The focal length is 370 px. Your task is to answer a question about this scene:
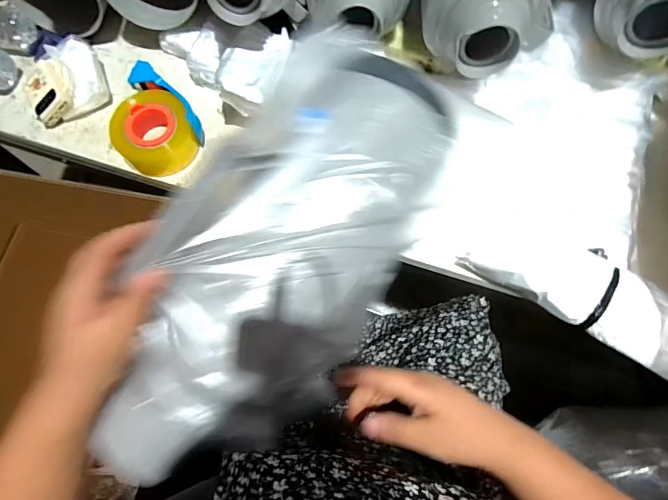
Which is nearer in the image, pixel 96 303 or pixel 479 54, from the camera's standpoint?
pixel 96 303

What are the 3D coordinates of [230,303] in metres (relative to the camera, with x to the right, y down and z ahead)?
(-0.083, 0.043, 0.284)

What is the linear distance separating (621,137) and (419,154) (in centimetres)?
45.1

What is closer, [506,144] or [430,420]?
[430,420]

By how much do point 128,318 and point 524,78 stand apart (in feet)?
2.086

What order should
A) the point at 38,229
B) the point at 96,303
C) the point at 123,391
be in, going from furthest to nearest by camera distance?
the point at 38,229 > the point at 123,391 > the point at 96,303

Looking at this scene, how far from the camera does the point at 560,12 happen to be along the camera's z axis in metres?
0.638

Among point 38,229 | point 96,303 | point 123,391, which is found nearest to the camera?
point 96,303

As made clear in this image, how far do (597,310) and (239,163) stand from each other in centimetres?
51.0

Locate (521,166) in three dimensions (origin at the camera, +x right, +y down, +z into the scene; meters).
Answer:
(0.288, -0.127, 0.616)

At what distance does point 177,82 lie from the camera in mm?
656

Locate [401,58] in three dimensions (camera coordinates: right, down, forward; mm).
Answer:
(108, -316, 648)

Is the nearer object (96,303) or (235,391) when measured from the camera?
(96,303)

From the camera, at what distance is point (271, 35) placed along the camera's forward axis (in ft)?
1.977

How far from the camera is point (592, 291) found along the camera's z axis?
0.532 meters

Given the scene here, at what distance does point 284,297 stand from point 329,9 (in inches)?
18.40

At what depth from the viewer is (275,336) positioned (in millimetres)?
290

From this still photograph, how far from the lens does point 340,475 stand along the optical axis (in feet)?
0.866

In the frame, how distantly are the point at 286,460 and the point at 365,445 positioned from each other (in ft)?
0.612

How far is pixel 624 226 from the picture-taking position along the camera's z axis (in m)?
0.567

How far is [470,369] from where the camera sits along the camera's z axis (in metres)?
0.514

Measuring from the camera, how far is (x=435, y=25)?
0.542 metres

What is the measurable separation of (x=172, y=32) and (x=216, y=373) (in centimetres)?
62.3
